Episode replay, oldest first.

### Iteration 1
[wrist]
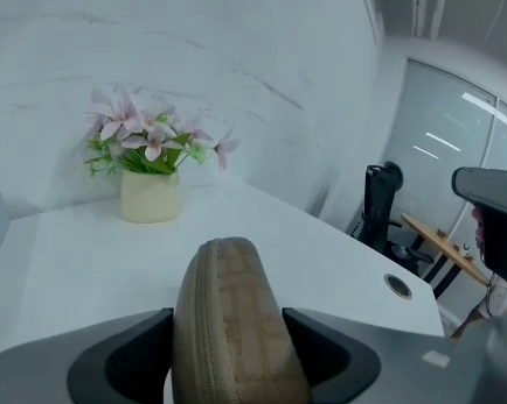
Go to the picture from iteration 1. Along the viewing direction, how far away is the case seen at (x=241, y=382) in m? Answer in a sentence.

From the lens, the case seen at (x=241, y=382) is about 0.04 m away.

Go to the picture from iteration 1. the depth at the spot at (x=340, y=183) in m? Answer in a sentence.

The distance between the lens and the spot at (x=340, y=183) is 1.86 m.


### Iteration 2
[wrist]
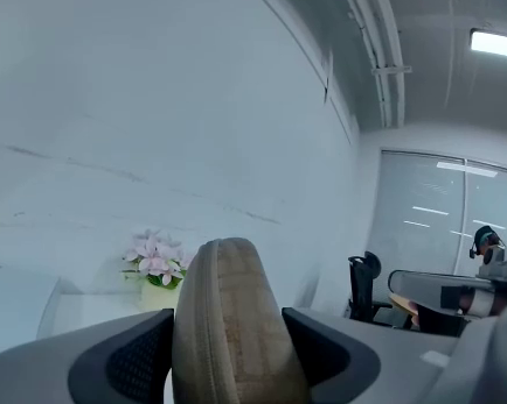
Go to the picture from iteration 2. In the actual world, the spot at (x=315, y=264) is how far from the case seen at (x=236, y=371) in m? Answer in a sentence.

The distance separating the spot at (x=315, y=264) and the case seen at (x=236, y=371) is roughly 1.52 m.

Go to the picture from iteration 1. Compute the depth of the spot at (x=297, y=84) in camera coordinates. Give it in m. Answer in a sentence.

The z-distance from the camera to the spot at (x=297, y=84) is 0.58 m.

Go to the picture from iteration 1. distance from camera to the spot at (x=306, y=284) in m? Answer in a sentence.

The depth of the spot at (x=306, y=284) is 0.23 m.

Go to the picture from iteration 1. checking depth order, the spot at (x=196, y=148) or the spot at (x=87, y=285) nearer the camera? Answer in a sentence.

Between the spot at (x=196, y=148) and the spot at (x=87, y=285), the lens is nearest to the spot at (x=87, y=285).

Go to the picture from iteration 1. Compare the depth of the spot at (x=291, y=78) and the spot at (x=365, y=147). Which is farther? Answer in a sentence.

Of the two, the spot at (x=291, y=78) and the spot at (x=365, y=147), the farther is the spot at (x=365, y=147).

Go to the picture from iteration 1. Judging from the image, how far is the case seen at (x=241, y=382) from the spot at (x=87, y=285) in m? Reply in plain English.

Straight-line distance, the case seen at (x=241, y=382) to the spot at (x=87, y=285): 0.18 m.

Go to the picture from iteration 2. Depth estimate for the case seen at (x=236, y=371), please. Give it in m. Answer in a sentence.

The camera depth at the case seen at (x=236, y=371) is 0.05 m.

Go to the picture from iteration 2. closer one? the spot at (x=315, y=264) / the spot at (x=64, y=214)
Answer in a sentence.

The spot at (x=315, y=264) and the spot at (x=64, y=214) differ in depth, and the closer of them is the spot at (x=64, y=214).

